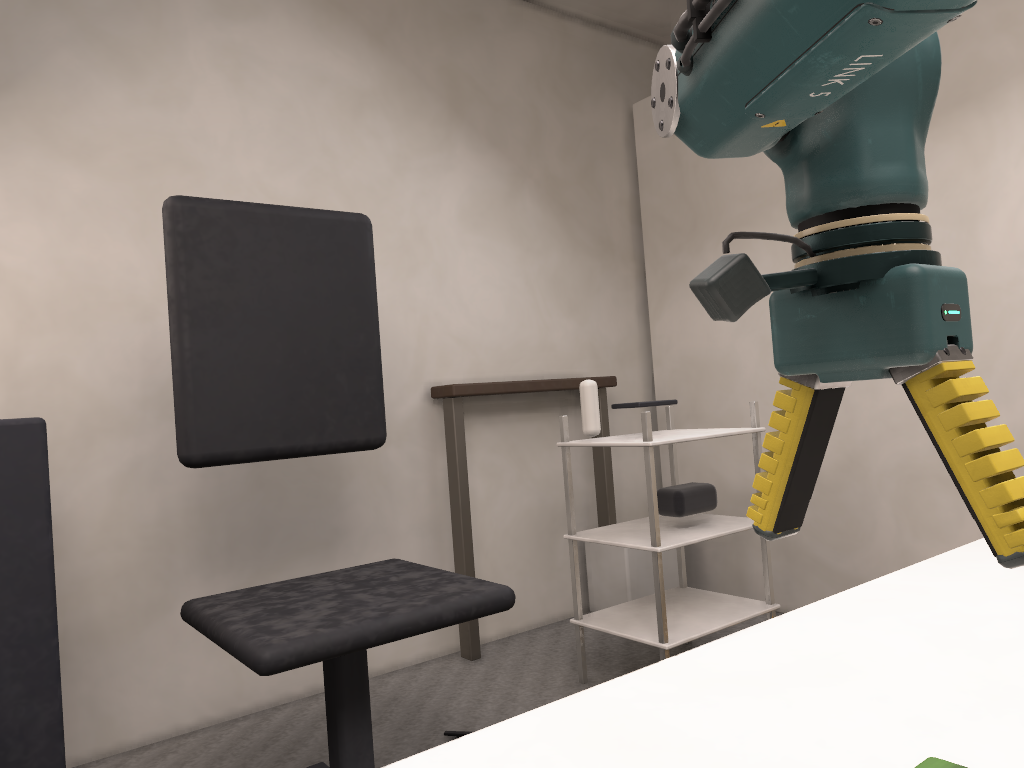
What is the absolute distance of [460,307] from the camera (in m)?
3.276

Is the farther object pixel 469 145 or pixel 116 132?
pixel 469 145

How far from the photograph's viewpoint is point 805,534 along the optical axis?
3236 mm

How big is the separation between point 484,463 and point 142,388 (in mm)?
1390

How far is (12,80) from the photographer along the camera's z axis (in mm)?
2346

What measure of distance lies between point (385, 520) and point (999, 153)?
2.557 m

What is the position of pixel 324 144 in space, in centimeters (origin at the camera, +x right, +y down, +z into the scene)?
(-72.5, -92.6, 294.9)

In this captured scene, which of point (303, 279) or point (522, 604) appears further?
point (522, 604)

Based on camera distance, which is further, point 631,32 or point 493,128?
point 631,32

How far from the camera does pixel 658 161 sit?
3.799m

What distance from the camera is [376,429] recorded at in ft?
7.216

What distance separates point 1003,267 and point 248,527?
9.025 ft

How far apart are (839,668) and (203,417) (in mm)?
1614

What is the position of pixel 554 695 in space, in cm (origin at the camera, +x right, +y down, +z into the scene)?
(14.5, 106.5, 260.9)

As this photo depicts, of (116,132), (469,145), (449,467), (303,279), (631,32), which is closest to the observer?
(303,279)

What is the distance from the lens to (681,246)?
3.705 meters

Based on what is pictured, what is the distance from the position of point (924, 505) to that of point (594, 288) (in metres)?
1.722

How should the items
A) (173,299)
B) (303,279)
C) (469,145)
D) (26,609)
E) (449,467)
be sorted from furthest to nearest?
(469,145) > (449,467) > (303,279) > (173,299) > (26,609)

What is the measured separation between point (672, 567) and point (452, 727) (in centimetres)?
148.2

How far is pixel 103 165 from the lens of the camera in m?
2.482

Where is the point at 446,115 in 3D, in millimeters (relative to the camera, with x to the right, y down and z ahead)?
(-283, -1161, 3298)

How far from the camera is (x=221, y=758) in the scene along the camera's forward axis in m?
2.307

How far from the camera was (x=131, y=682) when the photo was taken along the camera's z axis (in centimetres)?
243.2
